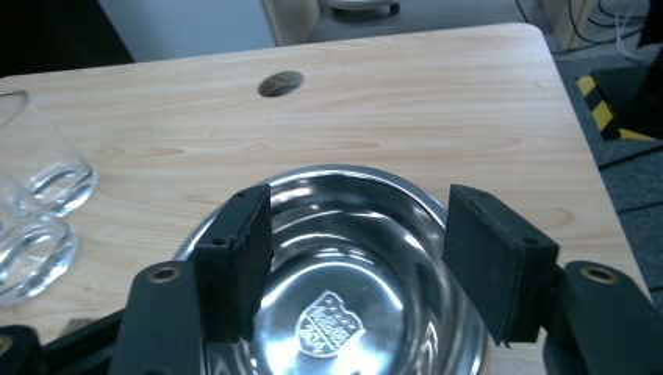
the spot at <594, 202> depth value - 190 mm.
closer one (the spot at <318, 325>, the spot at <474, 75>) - The spot at <318, 325>.
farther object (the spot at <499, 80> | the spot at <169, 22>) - The spot at <169, 22>.
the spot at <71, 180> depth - 289 mm.
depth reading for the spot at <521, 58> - 295 mm.
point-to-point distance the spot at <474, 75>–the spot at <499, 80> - 21 mm.
